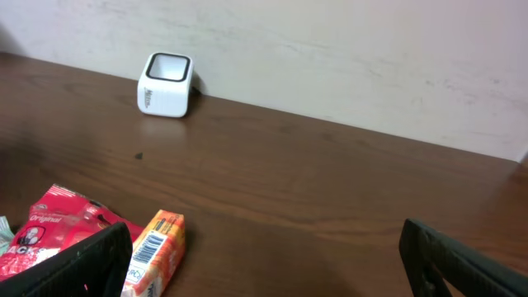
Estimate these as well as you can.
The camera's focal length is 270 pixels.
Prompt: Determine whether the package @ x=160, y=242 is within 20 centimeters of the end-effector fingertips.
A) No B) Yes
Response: B

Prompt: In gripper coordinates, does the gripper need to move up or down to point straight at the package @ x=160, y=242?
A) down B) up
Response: A

